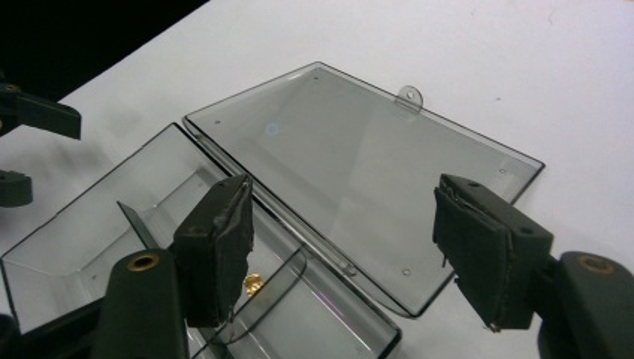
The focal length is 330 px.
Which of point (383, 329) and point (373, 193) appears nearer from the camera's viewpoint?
point (383, 329)

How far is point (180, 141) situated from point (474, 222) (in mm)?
192

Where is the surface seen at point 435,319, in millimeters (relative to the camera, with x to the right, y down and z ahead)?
(56, 66, 151)

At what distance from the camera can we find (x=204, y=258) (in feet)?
0.22

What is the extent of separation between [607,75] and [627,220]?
0.10m

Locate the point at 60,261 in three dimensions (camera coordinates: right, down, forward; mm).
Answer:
(-159, 51, 201)

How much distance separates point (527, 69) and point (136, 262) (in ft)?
0.83

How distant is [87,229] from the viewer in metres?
0.20

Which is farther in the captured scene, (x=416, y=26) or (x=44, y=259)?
(x=416, y=26)

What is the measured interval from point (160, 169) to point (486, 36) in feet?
0.84

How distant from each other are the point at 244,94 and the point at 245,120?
0.101 ft

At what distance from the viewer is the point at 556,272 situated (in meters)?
0.06

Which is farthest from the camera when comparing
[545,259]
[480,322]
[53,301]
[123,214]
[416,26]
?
[416,26]

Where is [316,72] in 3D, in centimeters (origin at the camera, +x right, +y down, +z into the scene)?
(0.0, -8.9, 27.1)

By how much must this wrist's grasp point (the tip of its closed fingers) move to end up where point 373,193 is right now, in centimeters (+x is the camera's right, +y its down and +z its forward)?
(2.5, 0.2, 8.3)

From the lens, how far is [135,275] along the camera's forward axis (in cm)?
6.3

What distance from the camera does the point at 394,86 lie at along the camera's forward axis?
24.1 cm

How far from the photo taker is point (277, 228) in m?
0.20

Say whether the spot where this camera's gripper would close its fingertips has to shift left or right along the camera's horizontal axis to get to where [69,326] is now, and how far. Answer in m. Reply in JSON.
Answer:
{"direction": "left", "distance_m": 0.055}

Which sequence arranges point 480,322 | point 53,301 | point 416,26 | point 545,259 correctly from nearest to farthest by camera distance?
point 545,259, point 480,322, point 53,301, point 416,26

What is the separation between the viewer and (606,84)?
0.652 feet

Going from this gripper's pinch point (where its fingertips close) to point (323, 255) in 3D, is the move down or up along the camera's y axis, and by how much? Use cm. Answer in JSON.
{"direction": "down", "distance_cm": 2.5}

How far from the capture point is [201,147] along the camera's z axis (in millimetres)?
191

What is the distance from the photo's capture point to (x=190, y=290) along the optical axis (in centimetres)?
6.9

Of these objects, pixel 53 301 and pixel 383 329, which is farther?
pixel 53 301

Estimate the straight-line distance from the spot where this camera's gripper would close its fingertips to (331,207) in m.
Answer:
0.09

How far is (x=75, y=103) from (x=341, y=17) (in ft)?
0.95
